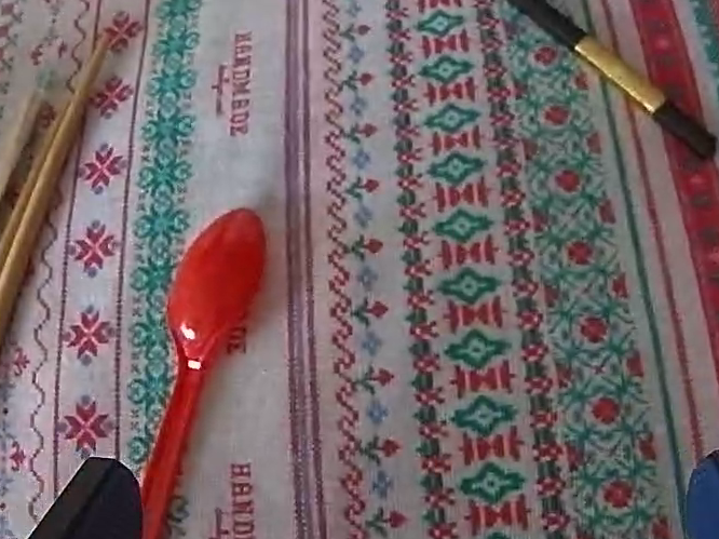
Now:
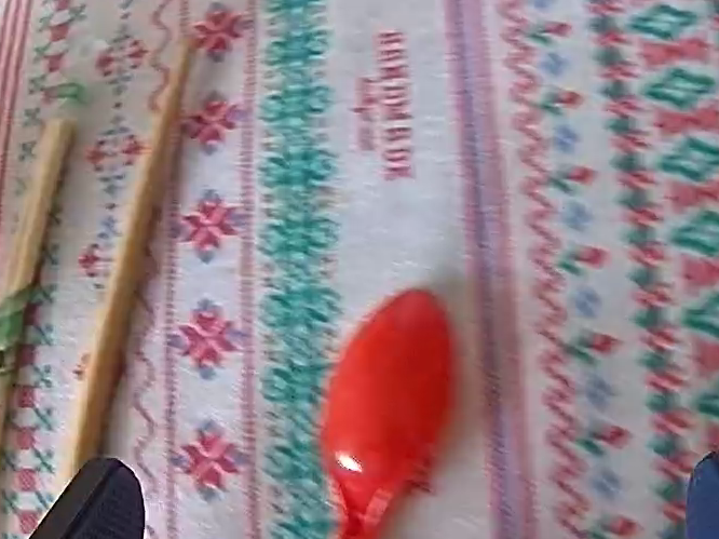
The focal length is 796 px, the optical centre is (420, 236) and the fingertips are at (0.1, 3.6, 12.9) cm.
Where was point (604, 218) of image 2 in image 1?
[381, 159]
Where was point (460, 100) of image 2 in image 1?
[288, 80]
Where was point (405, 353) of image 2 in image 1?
[231, 253]
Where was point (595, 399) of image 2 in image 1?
[365, 283]
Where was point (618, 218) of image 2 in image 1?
[392, 159]
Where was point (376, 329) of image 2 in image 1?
[212, 237]
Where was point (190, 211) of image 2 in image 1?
[89, 159]
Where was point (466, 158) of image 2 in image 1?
[288, 119]
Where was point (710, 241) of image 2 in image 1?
[457, 174]
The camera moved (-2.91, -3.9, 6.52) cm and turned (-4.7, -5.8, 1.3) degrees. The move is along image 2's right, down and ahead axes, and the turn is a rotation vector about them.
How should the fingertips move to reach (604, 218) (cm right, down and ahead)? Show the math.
In image 1: (381, 159)
Lens distortion: small
Corrected for the turn = (381, 159) rotated by (4.7, 5.8, -1.3) degrees = (459, 92)
Shift in x = 459 − 604 = -145 px
Pixels from centre = 459 − 420 = 39 px
Depth = (focal length × move right − pixels from centre × move ahead) ÷ shift = (796 × (-2.91) − 39 × 6.52) ÷ (-145) = (-2316.36 − 254.28) ÷ (-145) = -2570.64 ÷ (-145) = 17.7 cm
Right of the camera = (x − centre x) × depth ÷ focal length = (604 − 420) × 17.7 ÷ 796 = 4.1 cm
Down from the camera = (y − centre y) × depth ÷ focal length = (218 − 236) × 17.7 ÷ 796 = -0.4 cm
Offset = (right, down, depth) − fingertips = (4.1, -0.4, 17.7) − (0.1, 3.6, 12.9) = (4.0, -4.0, 4.8) cm
Between the fingers? no
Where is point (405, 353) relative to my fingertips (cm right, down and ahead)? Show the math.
In image 1: (231, 253)
Lens distortion: small
Corrected for the turn = (231, 253) rotated by (4.7, 5.8, -1.3) degrees = (314, 191)
Shift in y = 191 − 353 = -162 px
Pixels from centre = 191 − 236 = -45 px
Depth = (focal length × move down − pixels from centre × move ahead) ÷ shift = (796 × (-3.9) − (-45) × 6.52) ÷ (-162) = (-3104.4 − (-293.4)) ÷ (-162) = -2811 ÷ (-162) = 17.4 cm
Right of the camera = (x − centre x) × depth ÷ focal length = (405 − 420) × 17.4 ÷ 796 = -0.3 cm
Down from the camera = (y − centre y) × depth ÷ focal length = (353 − 236) × 17.4 ÷ 796 = 2.6 cm
Offset = (right, down, depth) − fingertips = (-0.3, 2.6, 17.4) − (0.1, 3.6, 12.9) = (-0.4, -1.0, 4.5) cm
Between the fingers? no
